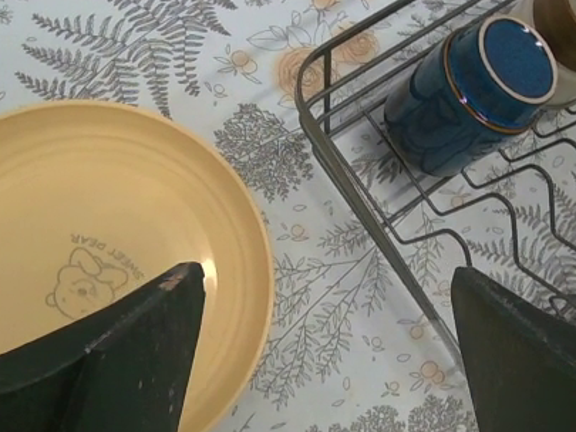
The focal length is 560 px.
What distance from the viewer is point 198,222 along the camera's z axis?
326 mm

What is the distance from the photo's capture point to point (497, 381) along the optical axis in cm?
10.9

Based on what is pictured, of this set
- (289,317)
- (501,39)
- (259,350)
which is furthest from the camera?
(289,317)

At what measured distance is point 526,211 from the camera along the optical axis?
0.364 m

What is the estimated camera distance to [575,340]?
0.090 m

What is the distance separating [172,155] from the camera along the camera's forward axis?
32.3 centimetres

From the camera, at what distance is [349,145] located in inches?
13.92

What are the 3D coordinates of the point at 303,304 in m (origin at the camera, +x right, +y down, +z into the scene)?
(0.010, 0.053, 0.334)

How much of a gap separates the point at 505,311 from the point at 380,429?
0.249 meters

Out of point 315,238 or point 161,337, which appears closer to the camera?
point 161,337

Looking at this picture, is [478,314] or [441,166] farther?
[441,166]

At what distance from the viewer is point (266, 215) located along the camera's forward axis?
34.0cm

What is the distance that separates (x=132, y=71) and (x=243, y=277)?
0.465ft

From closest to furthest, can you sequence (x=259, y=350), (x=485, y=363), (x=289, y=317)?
(x=485, y=363), (x=259, y=350), (x=289, y=317)

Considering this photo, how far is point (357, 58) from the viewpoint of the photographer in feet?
1.194

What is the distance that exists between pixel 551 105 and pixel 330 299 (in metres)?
0.186

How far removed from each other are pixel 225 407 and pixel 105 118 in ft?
0.553

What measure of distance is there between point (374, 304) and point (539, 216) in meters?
0.131

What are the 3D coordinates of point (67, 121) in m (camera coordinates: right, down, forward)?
(-0.120, -0.052, 0.314)

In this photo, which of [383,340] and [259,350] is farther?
[383,340]

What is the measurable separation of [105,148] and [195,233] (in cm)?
6.9

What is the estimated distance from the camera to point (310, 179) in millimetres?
347

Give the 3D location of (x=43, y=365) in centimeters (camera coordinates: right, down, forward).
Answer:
(-3.5, 2.2, 8.4)
